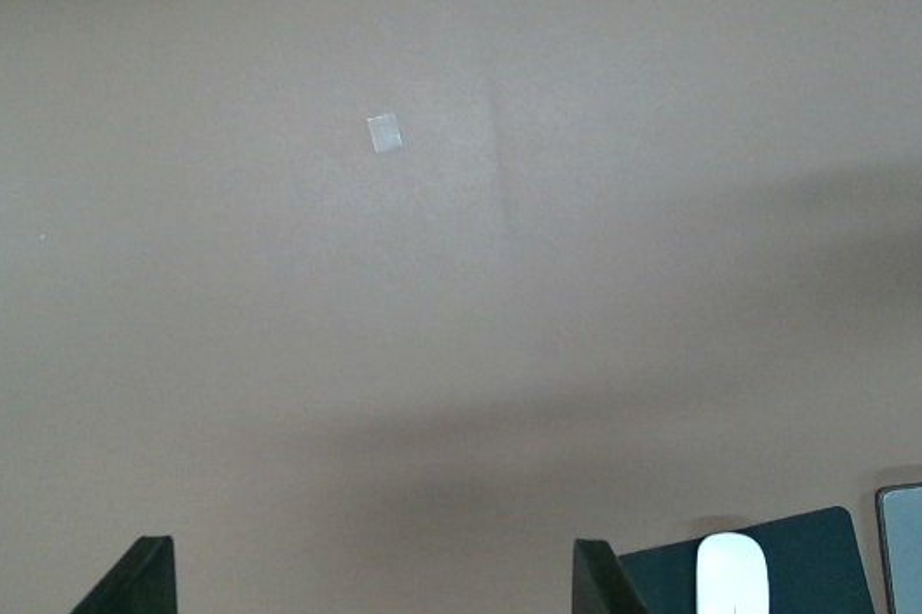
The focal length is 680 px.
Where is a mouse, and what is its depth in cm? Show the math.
Location: (734, 588)
Edges: (696, 595), (769, 595)
Size in the image = 769 - 696 = 73 px
Real size ≈ 5.9 cm
Distance = focal length × real size / size in the image = 680 × 5.9 / 73 = 55.0 cm
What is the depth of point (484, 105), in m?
0.567
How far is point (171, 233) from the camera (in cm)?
59.9
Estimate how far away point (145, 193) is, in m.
0.599
